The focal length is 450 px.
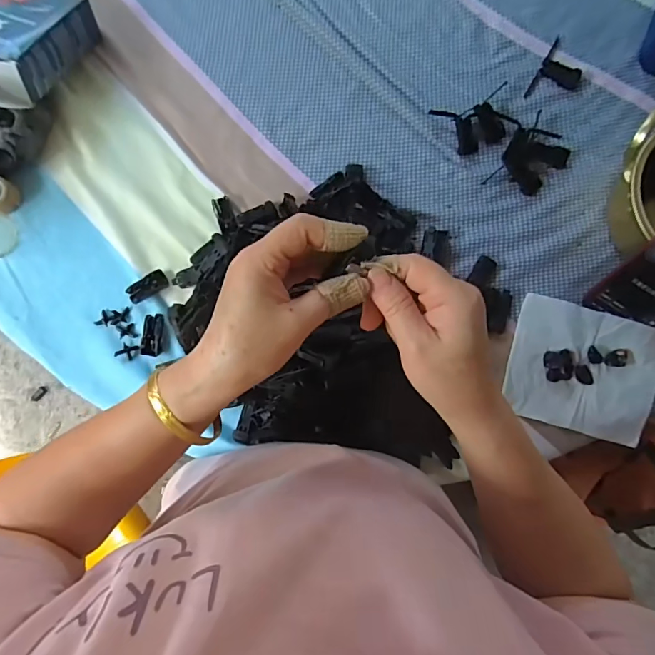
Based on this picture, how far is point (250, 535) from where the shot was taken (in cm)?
22.0

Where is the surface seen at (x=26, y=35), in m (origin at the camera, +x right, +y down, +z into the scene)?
(-0.321, -0.312, 0.484)

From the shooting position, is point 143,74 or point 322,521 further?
point 143,74

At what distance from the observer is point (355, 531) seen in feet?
0.768

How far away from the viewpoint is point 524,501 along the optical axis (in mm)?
297

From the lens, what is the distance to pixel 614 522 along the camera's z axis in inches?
30.18

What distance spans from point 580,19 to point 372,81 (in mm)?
270

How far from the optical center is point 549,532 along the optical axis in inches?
11.43

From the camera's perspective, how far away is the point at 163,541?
22.0 cm

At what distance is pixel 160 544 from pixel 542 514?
0.231 metres

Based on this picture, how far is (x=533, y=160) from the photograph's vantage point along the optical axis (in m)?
0.533

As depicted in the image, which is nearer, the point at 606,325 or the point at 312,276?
the point at 312,276

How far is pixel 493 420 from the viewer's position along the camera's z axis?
26.9cm

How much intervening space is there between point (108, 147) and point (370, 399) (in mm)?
433

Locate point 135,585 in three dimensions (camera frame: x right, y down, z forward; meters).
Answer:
(-0.081, 0.110, 0.193)

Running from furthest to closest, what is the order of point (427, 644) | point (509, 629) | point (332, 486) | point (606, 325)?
point (606, 325)
point (332, 486)
point (509, 629)
point (427, 644)

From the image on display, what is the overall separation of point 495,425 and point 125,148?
1.712 ft

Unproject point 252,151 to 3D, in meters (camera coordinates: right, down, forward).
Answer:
(-0.089, -0.207, 0.536)

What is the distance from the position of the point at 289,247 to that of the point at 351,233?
0.037 m

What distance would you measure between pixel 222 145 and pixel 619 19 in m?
0.517

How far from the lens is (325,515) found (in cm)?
24.3

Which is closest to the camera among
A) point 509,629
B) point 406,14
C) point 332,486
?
point 509,629
